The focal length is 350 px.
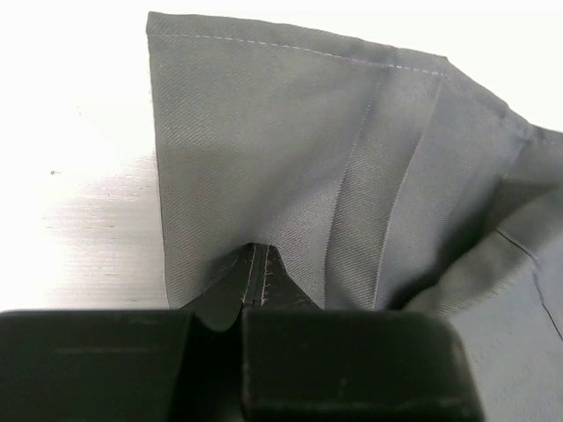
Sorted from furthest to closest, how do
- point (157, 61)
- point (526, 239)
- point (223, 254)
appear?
point (526, 239) > point (223, 254) > point (157, 61)

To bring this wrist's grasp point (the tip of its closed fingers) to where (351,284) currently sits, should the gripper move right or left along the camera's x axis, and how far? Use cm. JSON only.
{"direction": "right", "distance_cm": 4.1}

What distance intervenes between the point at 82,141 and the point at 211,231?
58 mm

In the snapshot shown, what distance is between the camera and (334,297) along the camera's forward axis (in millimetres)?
163

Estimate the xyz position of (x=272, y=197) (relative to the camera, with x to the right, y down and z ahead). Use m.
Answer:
(-0.001, -0.007, 0.140)

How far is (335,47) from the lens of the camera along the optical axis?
13.2cm

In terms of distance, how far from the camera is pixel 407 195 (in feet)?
0.52

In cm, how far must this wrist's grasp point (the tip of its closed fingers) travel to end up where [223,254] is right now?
1.7

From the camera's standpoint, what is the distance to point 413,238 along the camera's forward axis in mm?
162

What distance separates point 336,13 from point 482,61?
7.4 centimetres

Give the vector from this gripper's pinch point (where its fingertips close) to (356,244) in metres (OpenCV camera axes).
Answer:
(0.042, -0.003, 0.006)

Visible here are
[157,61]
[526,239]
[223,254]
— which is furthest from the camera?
[526,239]

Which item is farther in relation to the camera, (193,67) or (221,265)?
(221,265)

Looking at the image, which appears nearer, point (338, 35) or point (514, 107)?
point (338, 35)

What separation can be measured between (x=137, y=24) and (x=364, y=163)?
0.10 meters

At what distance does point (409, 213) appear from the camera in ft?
0.52

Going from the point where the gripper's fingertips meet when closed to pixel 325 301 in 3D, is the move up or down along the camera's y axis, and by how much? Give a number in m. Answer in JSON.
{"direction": "down", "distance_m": 0.024}

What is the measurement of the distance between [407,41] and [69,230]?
15.5 cm

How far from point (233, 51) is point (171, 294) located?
99 millimetres

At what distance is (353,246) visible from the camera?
0.16m

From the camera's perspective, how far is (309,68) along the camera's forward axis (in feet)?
0.43

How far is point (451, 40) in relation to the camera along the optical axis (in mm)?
148

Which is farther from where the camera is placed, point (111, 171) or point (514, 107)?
point (514, 107)

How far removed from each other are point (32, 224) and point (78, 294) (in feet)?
0.11

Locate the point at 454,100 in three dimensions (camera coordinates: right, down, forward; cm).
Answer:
(8.0, -5.1, 15.3)

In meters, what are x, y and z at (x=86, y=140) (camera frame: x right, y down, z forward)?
(-0.069, -0.027, 0.125)

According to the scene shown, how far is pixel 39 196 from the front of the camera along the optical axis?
126 mm
